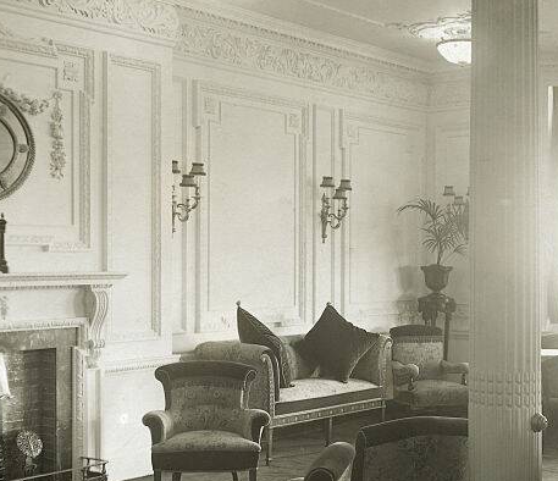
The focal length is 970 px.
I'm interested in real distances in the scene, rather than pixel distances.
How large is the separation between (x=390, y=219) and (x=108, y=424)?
4.38m

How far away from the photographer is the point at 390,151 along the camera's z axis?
34.3ft

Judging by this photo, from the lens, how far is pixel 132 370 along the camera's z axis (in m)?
7.32

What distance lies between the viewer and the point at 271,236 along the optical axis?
890cm

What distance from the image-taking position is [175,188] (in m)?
8.04

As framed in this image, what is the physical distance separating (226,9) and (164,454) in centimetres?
391

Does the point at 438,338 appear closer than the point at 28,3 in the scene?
No

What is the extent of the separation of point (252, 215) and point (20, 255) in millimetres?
2613

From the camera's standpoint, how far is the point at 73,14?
22.9ft

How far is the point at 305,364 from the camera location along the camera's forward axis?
8.87m

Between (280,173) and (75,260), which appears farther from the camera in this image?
(280,173)

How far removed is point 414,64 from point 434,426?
22.9ft

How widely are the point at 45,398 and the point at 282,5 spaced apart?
3.78 m

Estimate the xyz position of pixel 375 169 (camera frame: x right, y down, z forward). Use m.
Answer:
(1.02, -0.75, 10.23)

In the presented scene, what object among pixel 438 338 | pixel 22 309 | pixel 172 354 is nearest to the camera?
pixel 22 309

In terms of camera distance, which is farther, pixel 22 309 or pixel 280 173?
pixel 280 173

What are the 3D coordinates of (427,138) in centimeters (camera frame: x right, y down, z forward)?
(170, -116, 1106)

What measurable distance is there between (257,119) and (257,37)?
724mm

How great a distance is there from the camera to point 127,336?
732cm

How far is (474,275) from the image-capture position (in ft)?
12.9

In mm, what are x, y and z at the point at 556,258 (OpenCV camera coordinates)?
(2927, 187, 10173)

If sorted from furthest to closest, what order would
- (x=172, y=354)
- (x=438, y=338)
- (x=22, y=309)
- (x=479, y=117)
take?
(x=438, y=338) → (x=172, y=354) → (x=22, y=309) → (x=479, y=117)

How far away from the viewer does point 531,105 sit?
3.87m
